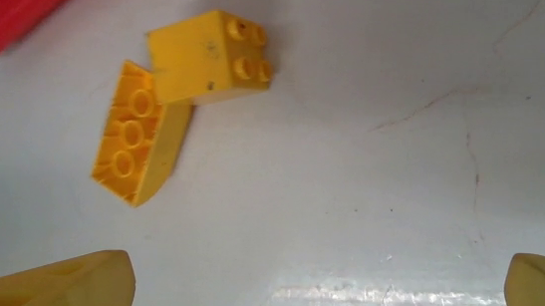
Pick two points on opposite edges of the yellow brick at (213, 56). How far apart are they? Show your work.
Real size ~ 4.7 cm
Opposite edges: (152, 66), (263, 48)
Apparent size = sqrt((263 - 152)**2 + (66 - 48)**2) = 112 px
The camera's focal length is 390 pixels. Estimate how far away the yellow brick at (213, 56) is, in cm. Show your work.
Distance = focal length * real size / apparent size = 390 * 4.7 / 112 = 16.4 cm
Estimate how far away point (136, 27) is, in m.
0.206
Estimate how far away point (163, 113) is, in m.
0.176
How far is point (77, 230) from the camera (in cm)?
23.3
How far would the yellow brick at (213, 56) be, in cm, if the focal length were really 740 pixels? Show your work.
Distance = focal length * real size / apparent size = 740 * 4.7 / 112 = 31.1 cm
